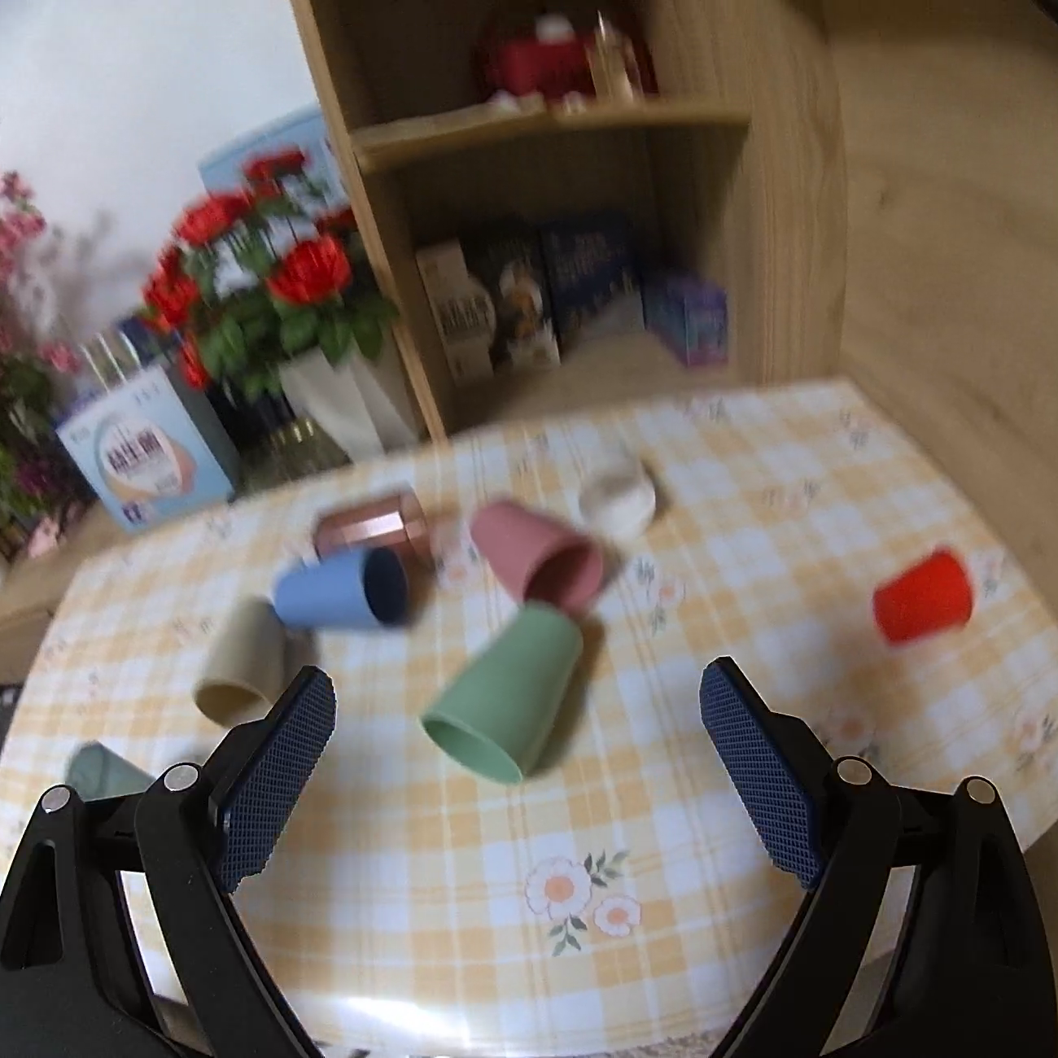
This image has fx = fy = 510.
Q1. Before I do anything, I need to know how wide the pink cup at column 563, row 582 is.
A1. Approximately 2.6 inches.

Q2. Is the breadth of the green cup at column 496, row 714 smaller than 5 inches?
A2. yes

Q3. How long does the pink cup at column 563, row 582 measure from end to end?
A3. Roughly 4.5 inches at its longest.

Q4. When you look at this picture and think about how far things are from the camera, which would you say is nearer, the beige cup at column 242, row 677 or the pink cup at column 563, row 582?
A4. The beige cup is the nearer one.

